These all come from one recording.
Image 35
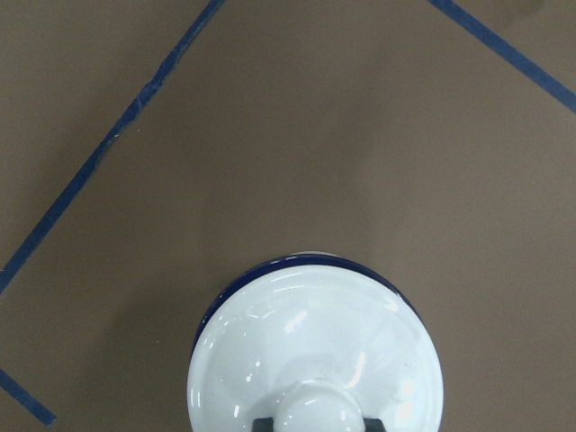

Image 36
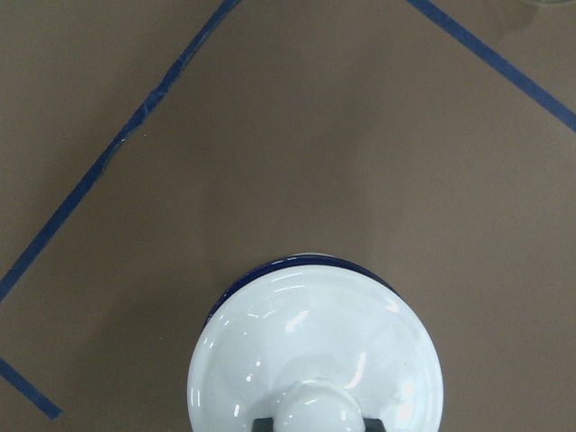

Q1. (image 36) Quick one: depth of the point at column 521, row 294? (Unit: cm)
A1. 28.6 cm.

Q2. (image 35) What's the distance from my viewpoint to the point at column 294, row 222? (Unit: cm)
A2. 28.3 cm.

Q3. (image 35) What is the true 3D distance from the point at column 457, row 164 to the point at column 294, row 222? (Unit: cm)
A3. 11.5 cm.

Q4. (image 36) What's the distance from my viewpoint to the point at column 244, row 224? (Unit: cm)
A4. 29.5 cm.

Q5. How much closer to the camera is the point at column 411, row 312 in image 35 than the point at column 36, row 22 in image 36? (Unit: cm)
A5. 13.4 cm.

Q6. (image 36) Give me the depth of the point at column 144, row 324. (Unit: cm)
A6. 29.8 cm.

